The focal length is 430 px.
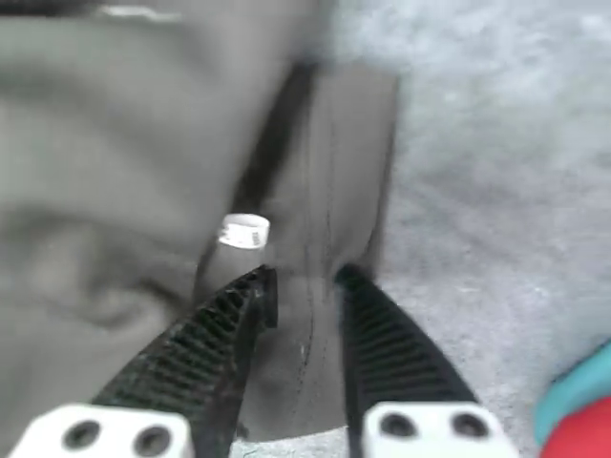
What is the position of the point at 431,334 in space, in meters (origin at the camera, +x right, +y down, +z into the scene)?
(0.044, 0.037, 0.144)

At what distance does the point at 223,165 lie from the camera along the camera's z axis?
0.106 meters

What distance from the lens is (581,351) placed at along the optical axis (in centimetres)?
14.3

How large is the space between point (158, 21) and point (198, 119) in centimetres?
2.1

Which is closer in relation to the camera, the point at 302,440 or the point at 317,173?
the point at 317,173

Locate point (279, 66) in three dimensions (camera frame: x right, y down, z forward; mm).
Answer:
(-4, -34, 92)

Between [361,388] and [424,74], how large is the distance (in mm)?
66

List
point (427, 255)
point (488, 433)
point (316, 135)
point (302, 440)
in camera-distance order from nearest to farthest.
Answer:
point (488, 433) → point (316, 135) → point (427, 255) → point (302, 440)

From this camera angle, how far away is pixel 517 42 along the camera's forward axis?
85 mm

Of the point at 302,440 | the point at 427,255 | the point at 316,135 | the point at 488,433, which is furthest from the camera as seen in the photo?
the point at 302,440

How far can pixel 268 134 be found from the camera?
0.332 feet

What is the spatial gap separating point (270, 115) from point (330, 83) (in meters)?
0.015

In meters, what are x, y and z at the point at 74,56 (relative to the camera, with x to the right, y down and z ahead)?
(-0.049, -0.036, 0.095)

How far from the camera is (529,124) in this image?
0.096m

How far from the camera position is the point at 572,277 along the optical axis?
0.402 ft

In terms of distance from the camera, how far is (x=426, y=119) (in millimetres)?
97

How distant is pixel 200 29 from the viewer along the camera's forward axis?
89mm

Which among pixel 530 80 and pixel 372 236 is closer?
pixel 530 80

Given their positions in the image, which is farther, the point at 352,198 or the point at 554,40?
the point at 352,198

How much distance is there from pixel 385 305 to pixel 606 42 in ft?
0.239

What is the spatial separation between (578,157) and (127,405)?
4.30 inches

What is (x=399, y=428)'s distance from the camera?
77mm
